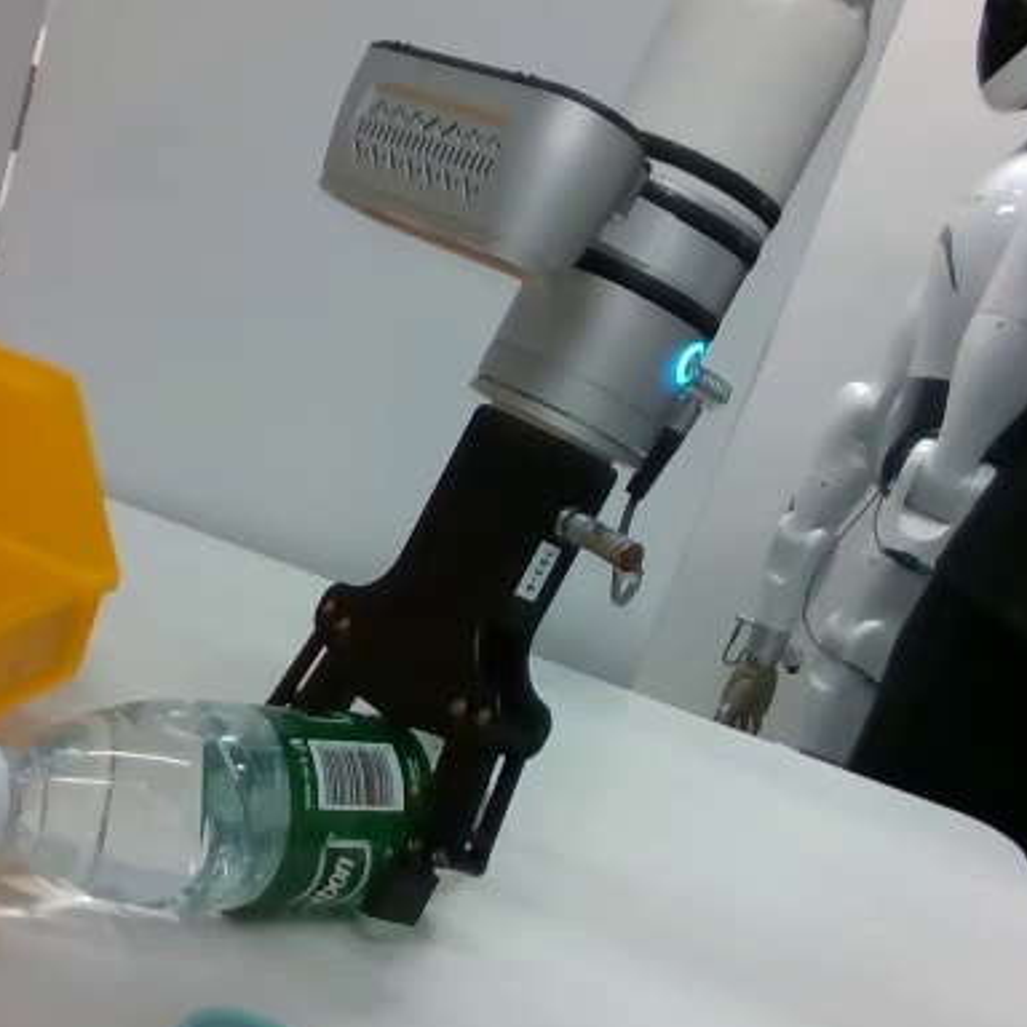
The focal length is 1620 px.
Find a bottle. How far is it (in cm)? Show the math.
Location: (177, 806)
Edge pixels: (161, 906), (173, 701)
Size in pixels = √((173 − 161)² + (906 − 701)²) = 205 px
Physical size ≈ 5.7 cm
Distance from the camera = focal length × physical size / size in pixels = 1620 × 5.7 / 205 = 45.0 cm
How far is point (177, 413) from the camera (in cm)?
88.8
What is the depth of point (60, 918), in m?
0.452
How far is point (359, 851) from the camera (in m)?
0.471
